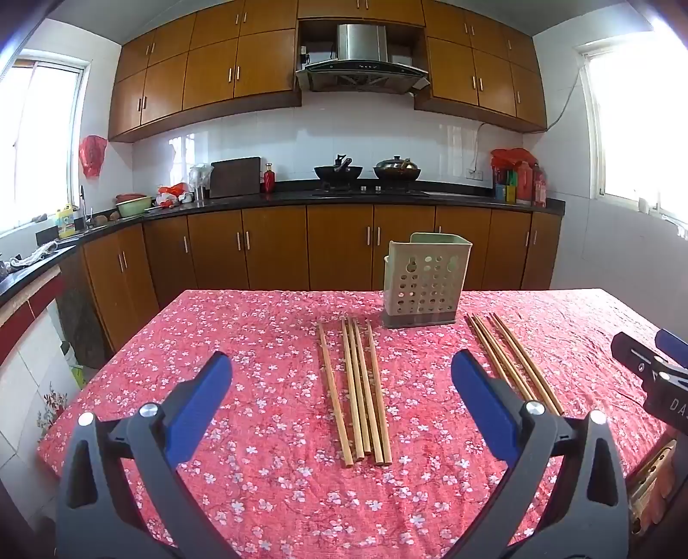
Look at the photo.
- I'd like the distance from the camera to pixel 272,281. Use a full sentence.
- Measured from the camera, pixel 272,281 is 1575 millimetres away.
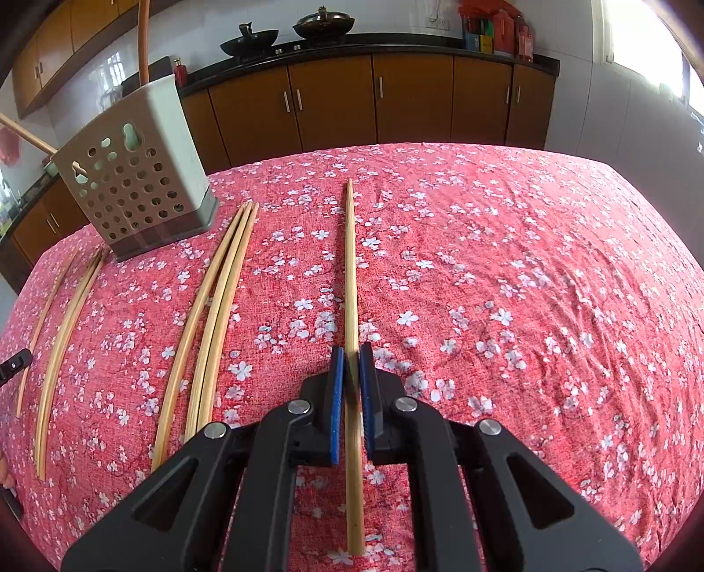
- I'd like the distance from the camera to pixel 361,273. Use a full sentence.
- Measured from the camera, pixel 361,273 is 167 millimetres away.
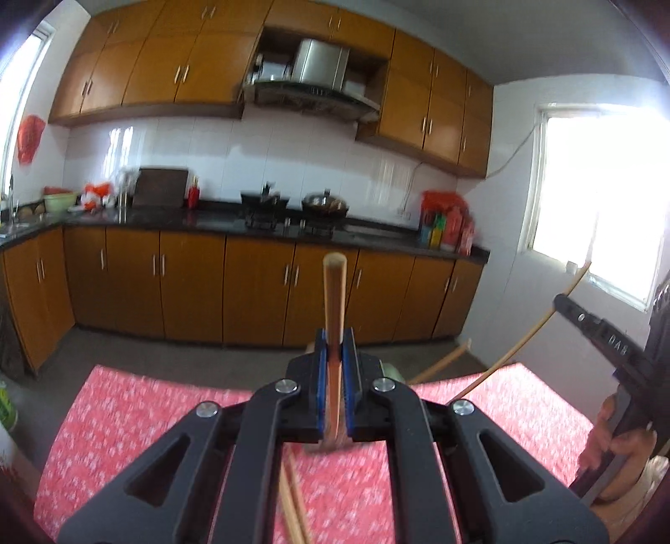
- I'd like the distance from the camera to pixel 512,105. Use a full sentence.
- Measured from the camera, pixel 512,105 is 1454 millimetres away.
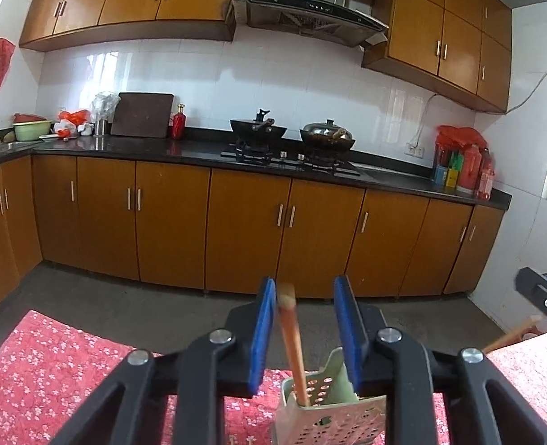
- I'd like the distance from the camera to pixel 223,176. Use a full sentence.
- Measured from the camera, pixel 223,176 is 1244 millimetres away.
